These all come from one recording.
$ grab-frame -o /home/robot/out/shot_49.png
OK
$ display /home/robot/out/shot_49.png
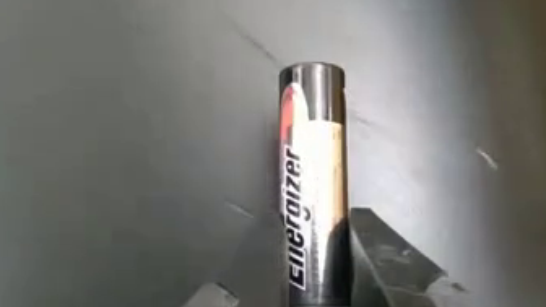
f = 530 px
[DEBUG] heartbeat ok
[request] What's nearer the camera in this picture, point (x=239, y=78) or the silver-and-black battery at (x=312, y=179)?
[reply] the silver-and-black battery at (x=312, y=179)
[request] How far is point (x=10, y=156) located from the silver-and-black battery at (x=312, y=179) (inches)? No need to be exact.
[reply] roughly 3 inches
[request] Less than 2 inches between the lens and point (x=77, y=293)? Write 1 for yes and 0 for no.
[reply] 0
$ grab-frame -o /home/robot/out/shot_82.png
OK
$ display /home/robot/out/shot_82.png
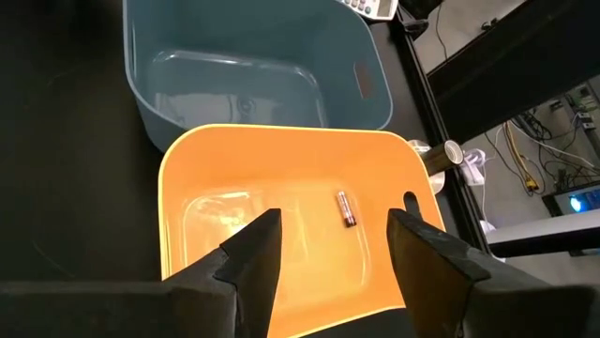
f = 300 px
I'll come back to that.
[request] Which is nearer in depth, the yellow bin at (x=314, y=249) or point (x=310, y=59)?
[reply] the yellow bin at (x=314, y=249)
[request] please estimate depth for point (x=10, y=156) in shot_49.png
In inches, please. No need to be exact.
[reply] roughly 5 inches
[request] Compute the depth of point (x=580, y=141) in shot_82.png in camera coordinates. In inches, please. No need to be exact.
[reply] roughly 85 inches
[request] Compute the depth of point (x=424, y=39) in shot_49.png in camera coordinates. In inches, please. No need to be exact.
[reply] roughly 6 inches
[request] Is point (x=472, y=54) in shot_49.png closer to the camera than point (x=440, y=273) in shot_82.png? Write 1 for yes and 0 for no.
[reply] 0
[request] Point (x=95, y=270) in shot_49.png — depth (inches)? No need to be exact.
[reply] roughly 5 inches
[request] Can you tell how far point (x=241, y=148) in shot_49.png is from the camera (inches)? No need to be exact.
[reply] roughly 5 inches
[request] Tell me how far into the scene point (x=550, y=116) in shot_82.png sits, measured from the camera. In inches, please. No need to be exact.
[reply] roughly 95 inches
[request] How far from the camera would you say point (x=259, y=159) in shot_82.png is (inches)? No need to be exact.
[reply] roughly 13 inches
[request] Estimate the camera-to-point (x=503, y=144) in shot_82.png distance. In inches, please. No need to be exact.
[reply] roughly 82 inches
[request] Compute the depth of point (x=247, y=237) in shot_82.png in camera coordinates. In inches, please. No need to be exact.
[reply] roughly 3 inches
